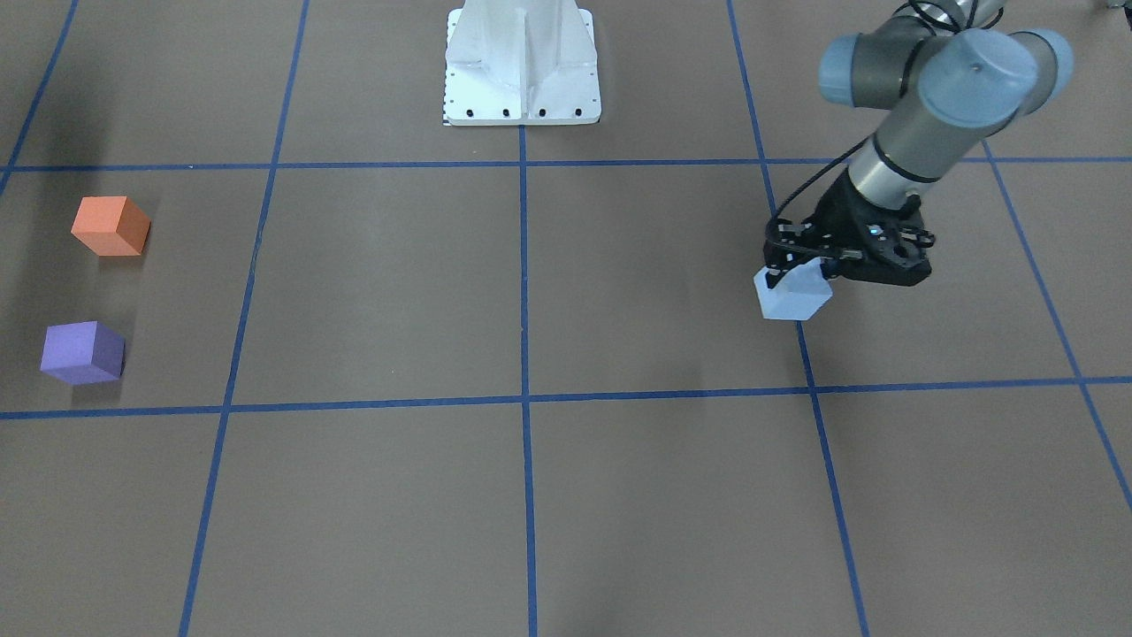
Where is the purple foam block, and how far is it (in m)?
(87, 352), 0.768 m
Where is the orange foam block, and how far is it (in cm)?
(110, 225), 84.2 cm
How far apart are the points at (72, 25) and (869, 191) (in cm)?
130.9
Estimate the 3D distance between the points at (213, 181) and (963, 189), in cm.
121.2
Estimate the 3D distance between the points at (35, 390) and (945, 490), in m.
1.21
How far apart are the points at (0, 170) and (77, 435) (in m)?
0.47
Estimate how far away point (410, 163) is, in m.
0.99
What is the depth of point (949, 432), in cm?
84.3
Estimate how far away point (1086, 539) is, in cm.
78.9
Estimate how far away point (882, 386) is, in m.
0.87
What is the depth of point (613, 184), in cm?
98.9
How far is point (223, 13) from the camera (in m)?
1.11
